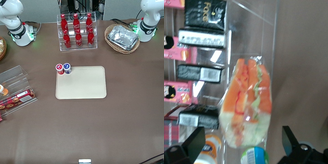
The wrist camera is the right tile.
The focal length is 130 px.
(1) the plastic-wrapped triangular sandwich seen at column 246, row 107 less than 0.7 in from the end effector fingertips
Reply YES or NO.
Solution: NO
